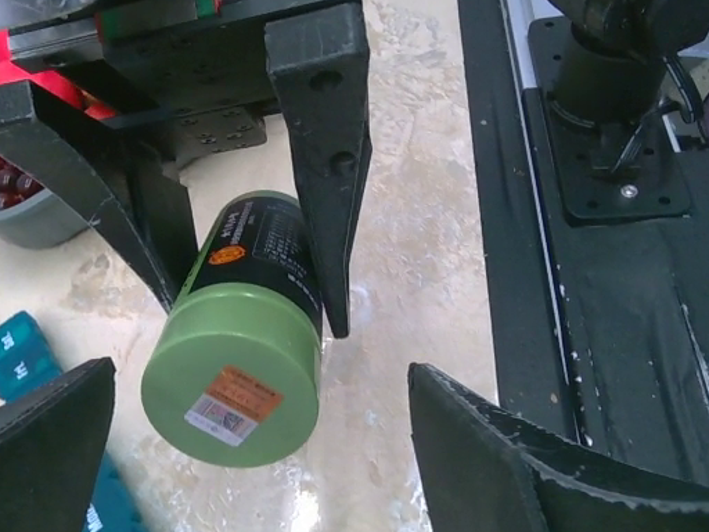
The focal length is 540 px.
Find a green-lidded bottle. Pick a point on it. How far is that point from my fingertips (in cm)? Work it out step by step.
Where the fingertips would meet: at (260, 380), depth ≈ 14.8 cm
Green-lidded bottle: at (233, 370), depth ≈ 14.2 cm
Forward = object depth − fingertip depth = 14.2 − 14.8 = -0.6 cm
Right of the fingertips ≈ -0.7 cm
Down from the fingertips ≈ -0.4 cm
Total distance = √(forward² + right² + down²) = √((-0.6)² + (-0.7)² + (-0.4)²) = 1.0 cm
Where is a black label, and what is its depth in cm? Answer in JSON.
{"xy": [258, 245], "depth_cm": 17.8}
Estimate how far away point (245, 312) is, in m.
0.144
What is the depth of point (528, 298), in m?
0.329
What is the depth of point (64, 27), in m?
0.132
